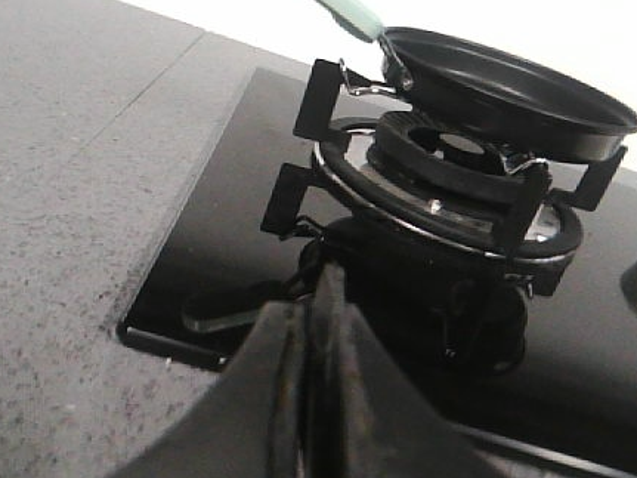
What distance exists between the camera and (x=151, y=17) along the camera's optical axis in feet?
2.234

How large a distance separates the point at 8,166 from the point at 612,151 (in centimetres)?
31.9

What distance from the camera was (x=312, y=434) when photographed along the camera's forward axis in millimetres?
102

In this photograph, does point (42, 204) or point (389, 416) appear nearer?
point (389, 416)

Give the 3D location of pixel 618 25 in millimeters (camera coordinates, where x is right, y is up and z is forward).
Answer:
(288, 204, 688)

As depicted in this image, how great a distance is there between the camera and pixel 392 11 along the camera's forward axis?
68.9cm

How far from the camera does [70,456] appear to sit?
0.658 ft

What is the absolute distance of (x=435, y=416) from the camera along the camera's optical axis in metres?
0.087

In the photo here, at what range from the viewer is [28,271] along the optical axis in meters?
0.268

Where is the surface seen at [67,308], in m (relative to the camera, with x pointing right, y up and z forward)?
(-0.088, -0.024, 0.256)

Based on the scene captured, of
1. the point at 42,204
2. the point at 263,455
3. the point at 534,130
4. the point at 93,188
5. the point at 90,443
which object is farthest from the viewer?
the point at 534,130

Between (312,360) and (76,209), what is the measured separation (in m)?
0.232

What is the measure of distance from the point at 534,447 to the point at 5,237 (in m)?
0.212

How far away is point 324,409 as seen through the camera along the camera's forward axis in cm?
10.0

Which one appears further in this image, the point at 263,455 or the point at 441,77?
the point at 441,77

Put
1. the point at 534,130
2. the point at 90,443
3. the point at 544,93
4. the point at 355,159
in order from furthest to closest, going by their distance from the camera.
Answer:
the point at 544,93 > the point at 355,159 > the point at 534,130 > the point at 90,443

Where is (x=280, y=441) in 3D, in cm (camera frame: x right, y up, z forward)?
(-0.4, -2.2, 7.9)

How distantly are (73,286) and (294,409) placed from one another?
7.66 inches

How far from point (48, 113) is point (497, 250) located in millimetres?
261

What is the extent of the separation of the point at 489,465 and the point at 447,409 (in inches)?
7.85

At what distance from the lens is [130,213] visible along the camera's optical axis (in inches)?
12.99

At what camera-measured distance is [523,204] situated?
38.6 cm

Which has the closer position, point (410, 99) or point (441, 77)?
point (441, 77)
